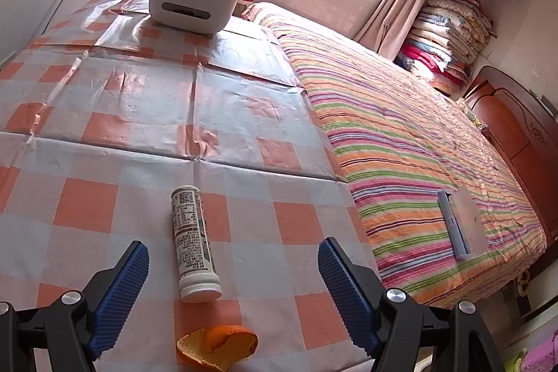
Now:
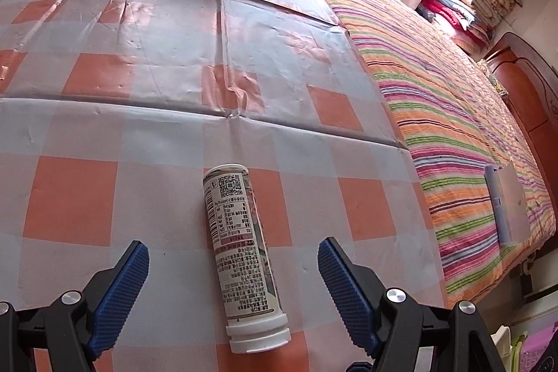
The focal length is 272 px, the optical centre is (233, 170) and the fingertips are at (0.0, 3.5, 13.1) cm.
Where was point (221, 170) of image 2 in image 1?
[181, 189]
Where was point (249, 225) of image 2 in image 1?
[195, 219]
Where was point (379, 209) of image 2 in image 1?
[309, 224]
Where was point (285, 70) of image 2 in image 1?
[241, 127]
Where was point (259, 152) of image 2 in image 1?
[212, 183]
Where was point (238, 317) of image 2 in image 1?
[185, 273]
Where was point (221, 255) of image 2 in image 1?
[177, 237]
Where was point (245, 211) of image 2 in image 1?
[194, 211]
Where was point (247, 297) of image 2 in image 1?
[191, 259]
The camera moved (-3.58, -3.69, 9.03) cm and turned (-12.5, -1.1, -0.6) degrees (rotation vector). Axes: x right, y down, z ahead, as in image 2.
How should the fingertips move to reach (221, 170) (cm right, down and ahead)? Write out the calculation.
In image 1: (181, 189)
Lens distortion: small
Corrected for the turn = (181, 189) rotated by (12.5, 1.1, 0.6) degrees = (186, 129)
Disparity in y = 129 − 170 = -41 px
Pixels from centre = 129 − 170 = -41 px
Depth = (focal length × move down − pixels from centre × move ahead) / disparity = (272 × (-3.69) − (-41) × 9.03) / (-41) = (-1003.68 − (-370.23)) / (-41) = -633.45 / (-41) = 15.5 cm
Right of the camera = (x − centre x) × depth / focal length = (221 − 233) × 15.5 / 272 = -0.7 cm
Down from the camera = (y − centre y) × depth / focal length = (170 − 170) × 15.5 / 272 = 0.0 cm
Offset = (right, down, depth) − fingertips = (-0.7, 0.0, 15.5) − (0.0, 3.5, 13.1) = (-0.7, -3.5, 2.4) cm
Is that point where the fingertips would close? no
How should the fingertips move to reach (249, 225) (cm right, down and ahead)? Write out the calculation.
In image 1: (195, 219)
Lens distortion: small
Corrected for the turn = (195, 219) rotated by (12.5, 1.1, 0.6) degrees = (201, 159)
Disparity in y = 159 − 225 = -66 px
Pixels from centre = 159 − 170 = -11 px
Depth = (focal length × move down − pixels from centre × move ahead) / disparity = (272 × (-3.69) − (-11) × 9.03) / (-66) = (-1003.68 − (-99.33)) / (-66) = -904.35 / (-66) = 13.7 cm
Right of the camera = (x − centre x) × depth / focal length = (249 − 233) × 13.7 / 272 = 0.8 cm
Down from the camera = (y − centre y) × depth / focal length = (225 − 170) × 13.7 / 272 = 2.8 cm
Offset = (right, down, depth) − fingertips = (0.8, 2.8, 13.7) − (0.0, 3.5, 13.1) = (0.8, -0.7, 0.6) cm
Is that point where the fingertips would close? maybe
